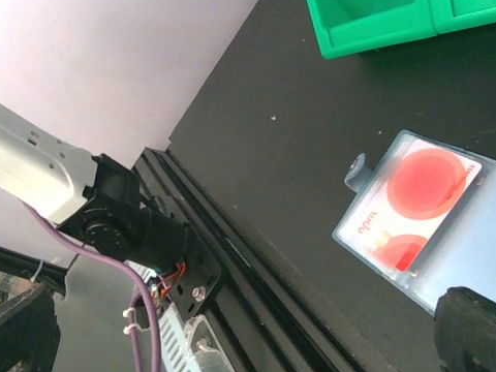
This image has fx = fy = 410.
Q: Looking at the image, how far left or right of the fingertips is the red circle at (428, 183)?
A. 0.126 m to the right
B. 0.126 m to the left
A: A.
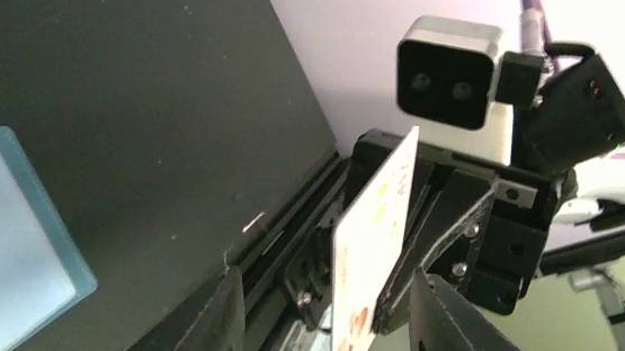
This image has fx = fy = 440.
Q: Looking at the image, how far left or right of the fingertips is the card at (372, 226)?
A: 0.012 m to the right
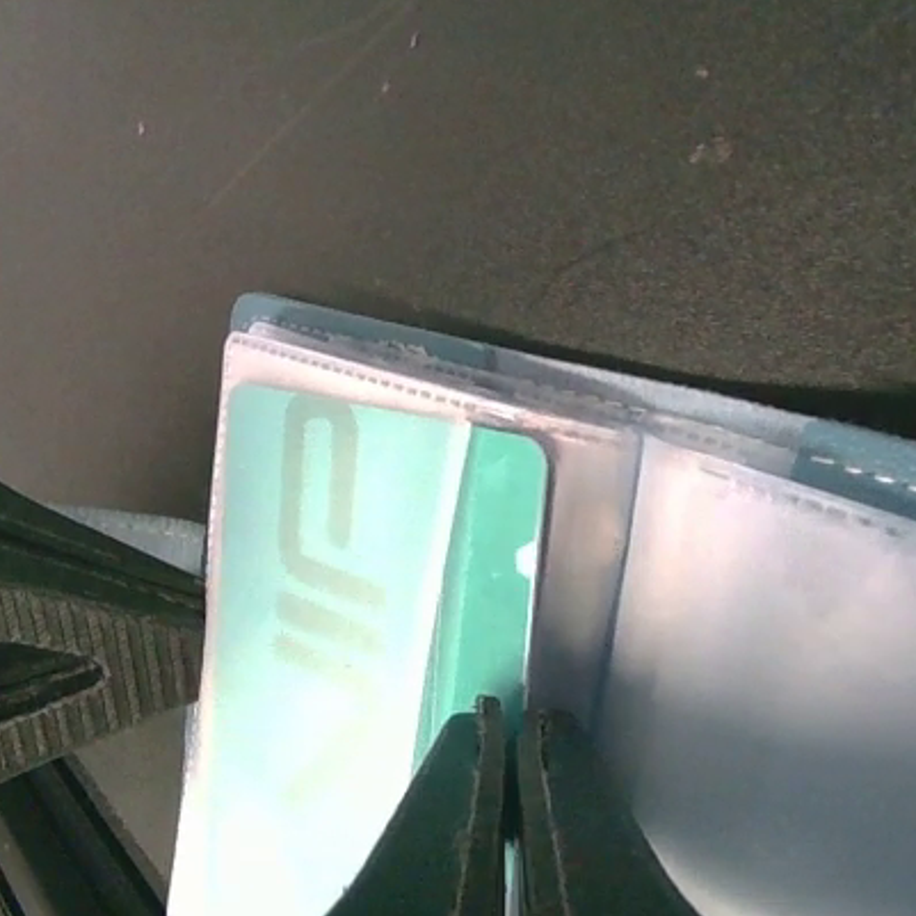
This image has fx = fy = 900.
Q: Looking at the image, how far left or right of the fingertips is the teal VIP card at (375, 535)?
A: 0.016 m to the left
